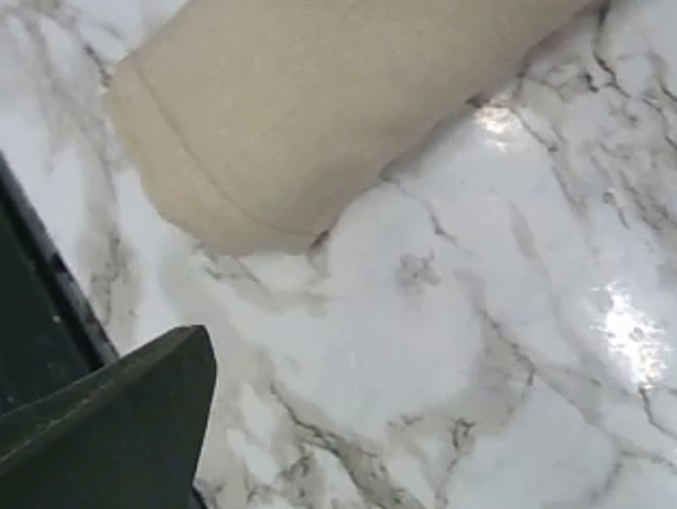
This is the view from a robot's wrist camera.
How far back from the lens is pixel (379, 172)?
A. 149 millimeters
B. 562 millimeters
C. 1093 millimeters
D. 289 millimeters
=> D
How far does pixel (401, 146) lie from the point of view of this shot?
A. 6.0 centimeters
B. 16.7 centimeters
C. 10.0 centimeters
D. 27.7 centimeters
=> D
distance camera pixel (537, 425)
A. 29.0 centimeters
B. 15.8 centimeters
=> A
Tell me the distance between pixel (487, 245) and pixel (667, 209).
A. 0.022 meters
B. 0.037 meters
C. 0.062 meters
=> C
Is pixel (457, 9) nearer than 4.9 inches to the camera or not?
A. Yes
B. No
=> B
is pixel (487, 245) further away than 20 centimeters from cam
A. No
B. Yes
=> B
